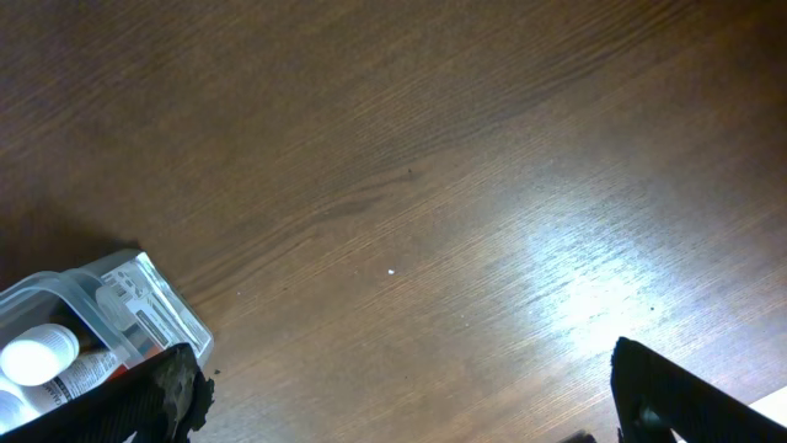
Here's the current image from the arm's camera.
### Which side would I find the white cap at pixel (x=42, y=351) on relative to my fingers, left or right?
The answer is left.

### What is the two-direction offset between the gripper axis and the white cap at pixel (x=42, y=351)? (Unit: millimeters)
You'd move 195 mm left and 87 mm down.

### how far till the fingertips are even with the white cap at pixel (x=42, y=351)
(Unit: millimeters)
Approximately 98 mm.

